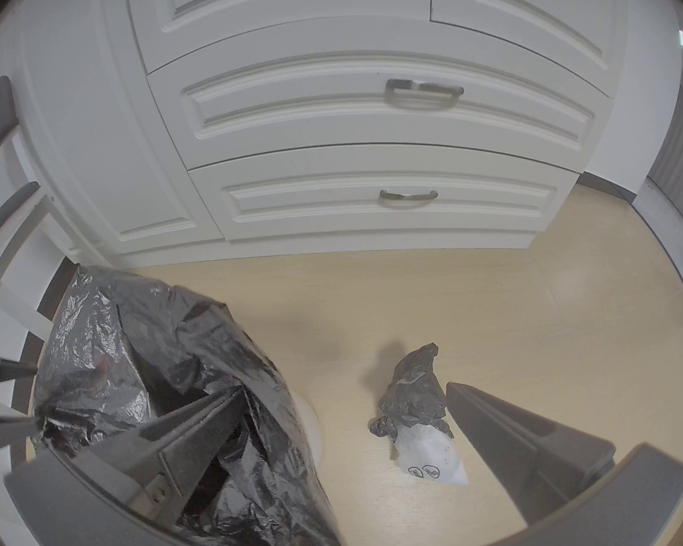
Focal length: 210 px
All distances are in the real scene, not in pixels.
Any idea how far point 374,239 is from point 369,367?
10.9 in.
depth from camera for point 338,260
20.1 in.
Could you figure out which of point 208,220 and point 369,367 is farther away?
Point 208,220.
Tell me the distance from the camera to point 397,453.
10.5 in.
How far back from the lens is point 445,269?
18.8 in.
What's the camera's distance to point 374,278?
18.6 in.
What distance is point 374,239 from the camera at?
19.2 in.
